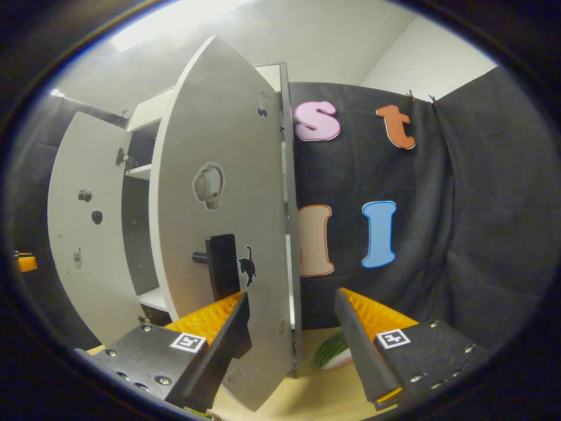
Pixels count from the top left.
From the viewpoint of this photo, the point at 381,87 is 132.6 centimeters away.
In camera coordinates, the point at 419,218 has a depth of 71.2 centimeters.
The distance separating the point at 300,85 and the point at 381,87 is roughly 127.6 centimeters.
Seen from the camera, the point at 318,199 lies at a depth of 76.7 centimeters.
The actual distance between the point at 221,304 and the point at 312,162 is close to 74.0 centimeters.
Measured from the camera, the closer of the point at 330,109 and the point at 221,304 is the point at 221,304.
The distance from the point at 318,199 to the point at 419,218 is 50.9 centimeters.
